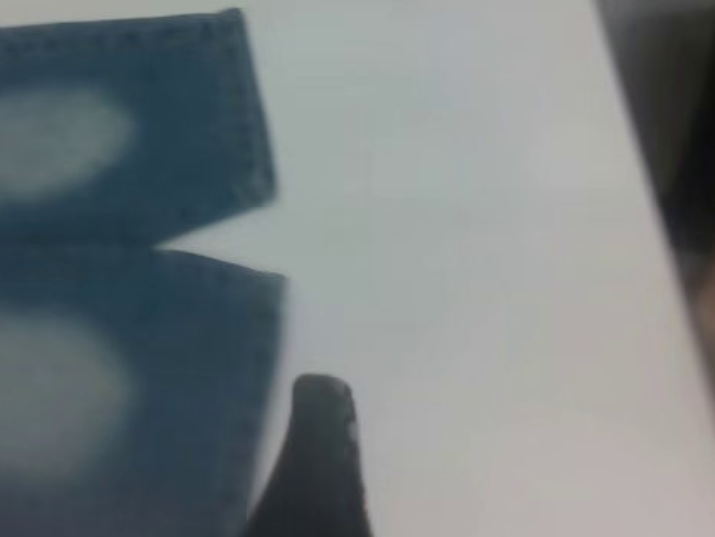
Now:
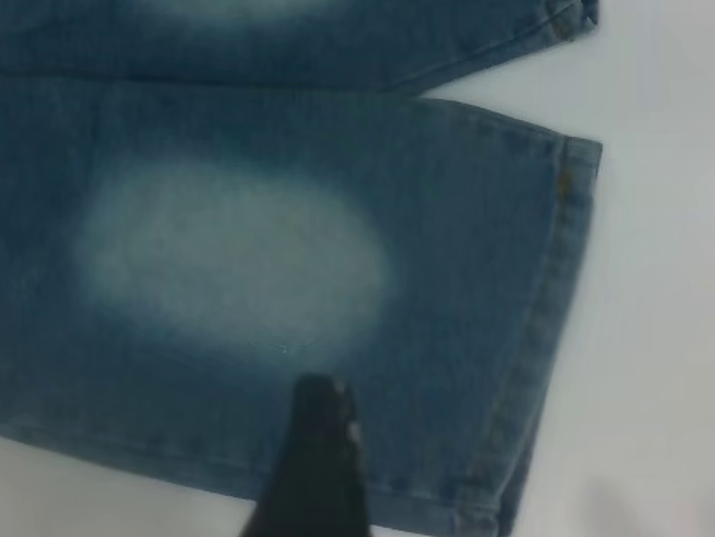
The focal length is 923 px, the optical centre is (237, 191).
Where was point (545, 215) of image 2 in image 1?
[248, 329]
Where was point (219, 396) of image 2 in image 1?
out of view
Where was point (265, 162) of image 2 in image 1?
[21, 306]
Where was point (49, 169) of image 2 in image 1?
out of view
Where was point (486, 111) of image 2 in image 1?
[201, 257]
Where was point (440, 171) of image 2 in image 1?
[168, 303]
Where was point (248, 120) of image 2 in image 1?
[6, 274]
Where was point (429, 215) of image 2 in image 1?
[160, 337]
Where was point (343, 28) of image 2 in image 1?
[87, 202]
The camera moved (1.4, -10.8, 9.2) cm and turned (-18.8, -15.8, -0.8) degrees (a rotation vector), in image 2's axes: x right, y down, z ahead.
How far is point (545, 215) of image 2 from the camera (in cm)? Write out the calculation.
Match in image 1: (248, 329)
Lens distortion: small
With the camera's turn undone = (248, 329) rotated by (18.8, 15.8, 0.8) degrees = (513, 23)
Shift in y = 23 - 215 = -192 px
Pixels from centre = 23 - 191 = -168 px
Depth = (focal length * move down - pixels from centre * move ahead) / shift = (923 * (-10.8) - (-168) * 9.2) / (-192) = (-9968.4 - (-1545.6)) / (-192) = -8422.8 / (-192) = 43.9 cm
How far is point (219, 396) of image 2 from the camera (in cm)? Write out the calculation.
Match in image 1: out of view, so can't triangulate
Estimated depth ~ 47.2 cm
